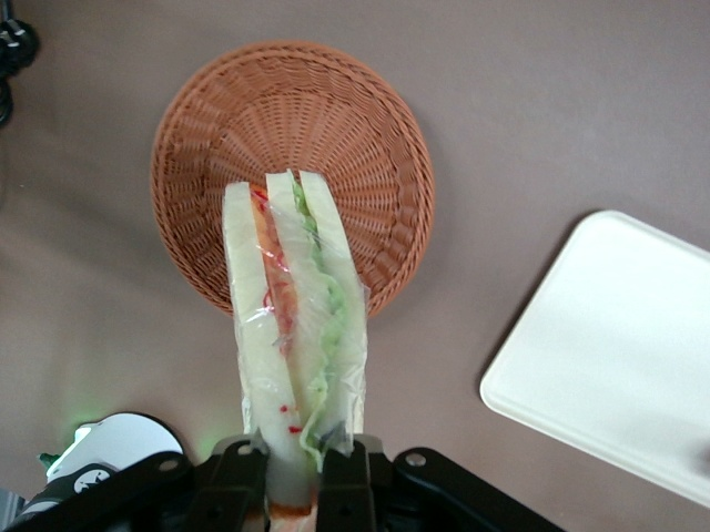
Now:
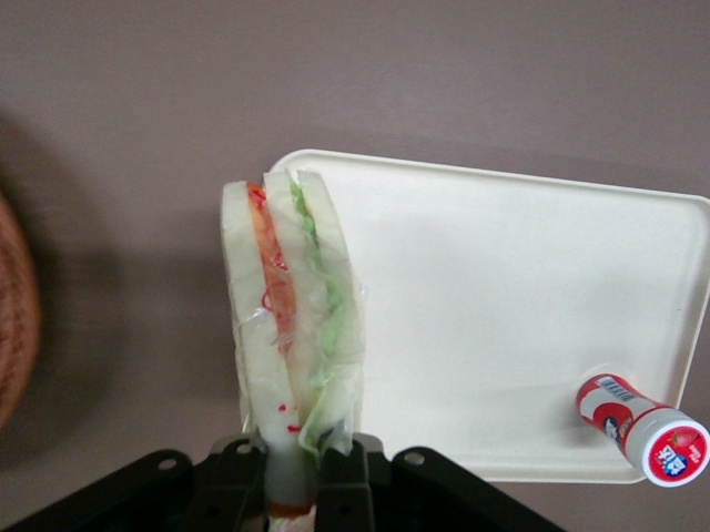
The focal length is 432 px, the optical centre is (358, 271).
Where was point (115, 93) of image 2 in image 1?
[505, 130]
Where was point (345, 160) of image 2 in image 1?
[636, 223]
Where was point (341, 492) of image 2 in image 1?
on the gripper
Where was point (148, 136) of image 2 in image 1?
[511, 164]
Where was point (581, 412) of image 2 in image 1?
out of view
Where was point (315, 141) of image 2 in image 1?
[621, 203]
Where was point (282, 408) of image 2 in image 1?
moved
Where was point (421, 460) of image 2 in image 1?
on the gripper
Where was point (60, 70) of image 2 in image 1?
[478, 105]
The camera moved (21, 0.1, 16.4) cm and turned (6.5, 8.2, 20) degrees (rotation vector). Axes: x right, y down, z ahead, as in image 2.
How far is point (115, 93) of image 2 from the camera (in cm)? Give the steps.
In image 1: (505, 130)
Lens distortion: small
Corrected for the turn = (505, 130) rotated by (-6.5, -8.2, -20) degrees = (392, 156)
Disparity in x = 392 - 115 = 277 px
Pixels from centre = 392 - 358 = 34 px
Depth = (focal length × move right - pixels from centre × move ahead) / disparity = (432 × 21 - 34 × 16.4) / 277 = (9072 - 557.6) / 277 = 8514.4 / 277 = 30.7 cm
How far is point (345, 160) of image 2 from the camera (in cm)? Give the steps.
In image 1: (636, 223)
Lens distortion: small
Corrected for the turn = (636, 223) rotated by (-6.5, -8.2, -20) degrees = (531, 199)
Disparity in x = 531 - 345 = 186 px
Pixels from centre = 531 - 358 = 173 px
Depth = (focal length × move right - pixels from centre × move ahead) / disparity = (432 × 21 - 173 × 16.4) / 186 = (9072 - 2837.2) / 186 = 6234.8 / 186 = 33.5 cm
